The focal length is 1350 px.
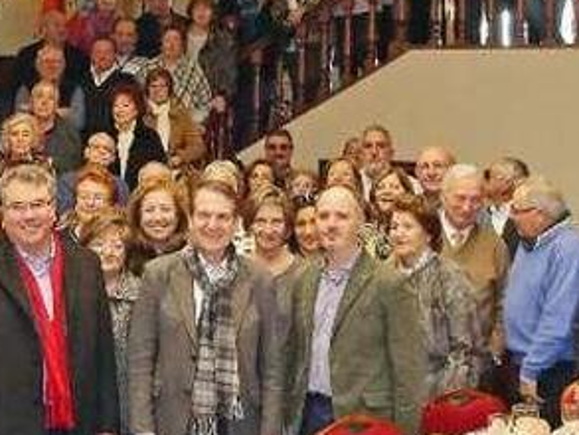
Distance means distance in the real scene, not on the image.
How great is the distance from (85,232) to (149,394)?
0.77 metres

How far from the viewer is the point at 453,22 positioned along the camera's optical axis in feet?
30.3

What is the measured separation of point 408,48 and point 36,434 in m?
5.62

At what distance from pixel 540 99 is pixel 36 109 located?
331cm

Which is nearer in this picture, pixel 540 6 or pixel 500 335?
pixel 500 335

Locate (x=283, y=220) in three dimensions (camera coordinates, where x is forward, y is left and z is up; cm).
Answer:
(489, 2, -1)

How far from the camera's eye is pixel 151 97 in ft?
28.0

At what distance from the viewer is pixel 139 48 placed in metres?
9.94

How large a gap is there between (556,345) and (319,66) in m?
4.81

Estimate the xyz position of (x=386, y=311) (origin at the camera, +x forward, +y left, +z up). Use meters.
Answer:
(4.68, -0.34, -0.33)

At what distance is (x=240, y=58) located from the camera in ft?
32.1

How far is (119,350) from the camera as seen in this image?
4750 mm

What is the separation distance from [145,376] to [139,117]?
3550 millimetres

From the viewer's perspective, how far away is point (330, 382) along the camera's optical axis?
4.73m

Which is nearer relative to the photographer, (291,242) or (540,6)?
(291,242)

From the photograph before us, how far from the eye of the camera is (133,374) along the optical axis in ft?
14.9

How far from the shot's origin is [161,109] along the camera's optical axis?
8508mm

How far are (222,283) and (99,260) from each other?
43 centimetres

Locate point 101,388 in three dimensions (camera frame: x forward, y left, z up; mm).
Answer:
(4430, 621, -565)

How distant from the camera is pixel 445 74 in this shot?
9.20 meters
